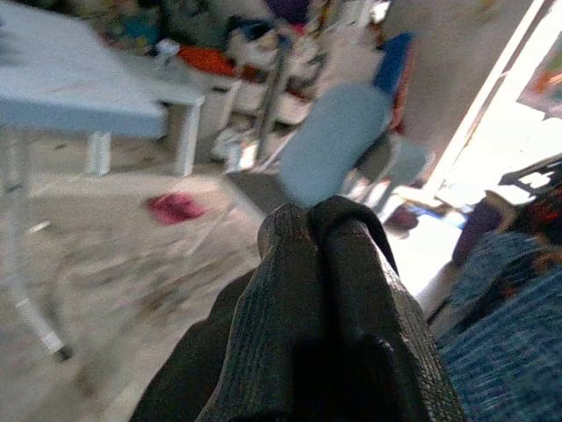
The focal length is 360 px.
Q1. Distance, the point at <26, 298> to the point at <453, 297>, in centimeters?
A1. 107.2 centimeters.

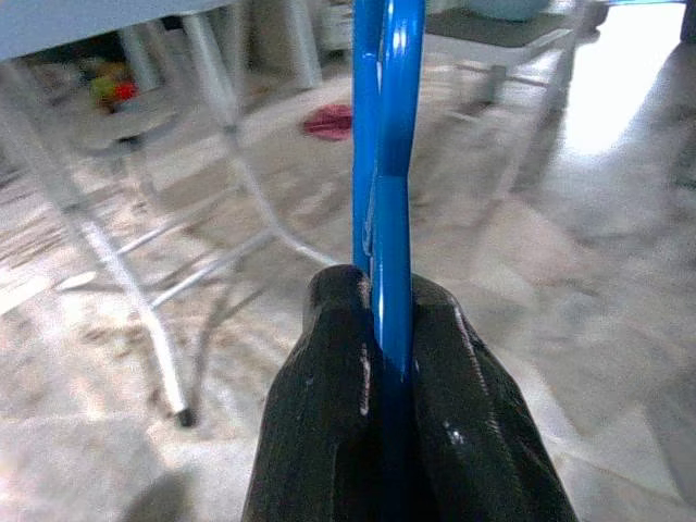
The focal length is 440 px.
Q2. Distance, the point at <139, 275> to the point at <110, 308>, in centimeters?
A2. 11.1 centimeters.

